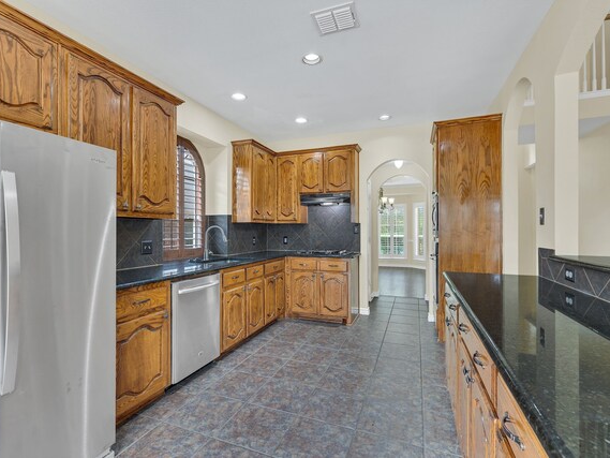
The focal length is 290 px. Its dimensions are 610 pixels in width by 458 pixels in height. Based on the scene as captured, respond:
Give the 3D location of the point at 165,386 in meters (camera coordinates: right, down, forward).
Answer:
(-1.03, 1.17, 2.20)

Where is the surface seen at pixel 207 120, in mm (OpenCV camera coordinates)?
(-1152, -1283, 3503)

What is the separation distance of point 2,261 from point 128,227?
1.40 meters

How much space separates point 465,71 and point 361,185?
1.93 meters

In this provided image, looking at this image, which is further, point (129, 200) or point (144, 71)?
point (144, 71)

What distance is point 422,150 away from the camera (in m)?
4.02

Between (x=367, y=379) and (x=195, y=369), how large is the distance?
56.6 inches

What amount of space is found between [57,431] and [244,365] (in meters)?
1.48

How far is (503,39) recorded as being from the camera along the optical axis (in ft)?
7.21

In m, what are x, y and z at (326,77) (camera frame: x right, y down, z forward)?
(0.20, -1.42, 2.76)

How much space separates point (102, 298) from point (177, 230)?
1.80m

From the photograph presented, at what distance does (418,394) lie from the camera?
222cm

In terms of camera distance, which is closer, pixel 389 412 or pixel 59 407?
pixel 59 407

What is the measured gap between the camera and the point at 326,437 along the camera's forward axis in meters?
1.78

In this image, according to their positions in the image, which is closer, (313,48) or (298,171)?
(313,48)

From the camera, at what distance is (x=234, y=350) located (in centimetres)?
305

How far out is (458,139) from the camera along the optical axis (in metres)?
3.07

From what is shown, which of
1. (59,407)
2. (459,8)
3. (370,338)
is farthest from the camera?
(370,338)

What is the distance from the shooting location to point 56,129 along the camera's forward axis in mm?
1707

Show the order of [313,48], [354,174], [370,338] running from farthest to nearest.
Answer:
[354,174] → [370,338] → [313,48]

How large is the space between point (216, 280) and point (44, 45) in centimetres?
193

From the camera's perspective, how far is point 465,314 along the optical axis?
1.44 meters

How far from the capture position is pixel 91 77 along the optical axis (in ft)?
6.25
